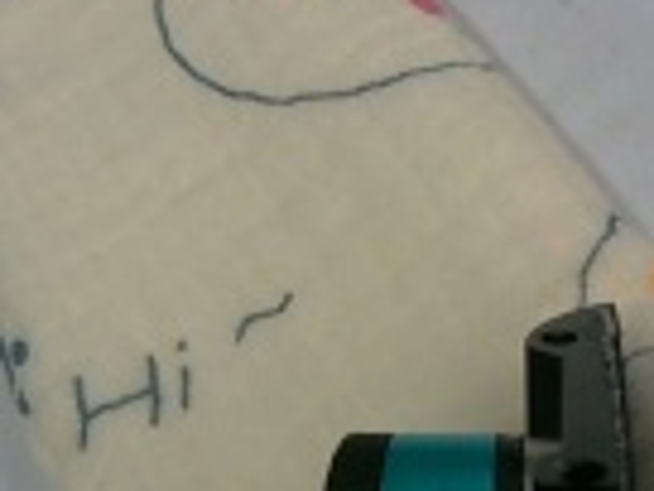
What's the z-distance of the cloth at (238,190) from the camera in metres? -> 0.141 meters
delta depth point (26,204) vs point (319,387) in metres? -> 0.040 meters
Would you say point (603,324) or point (295,79) is farther from the camera? -> Point (295,79)
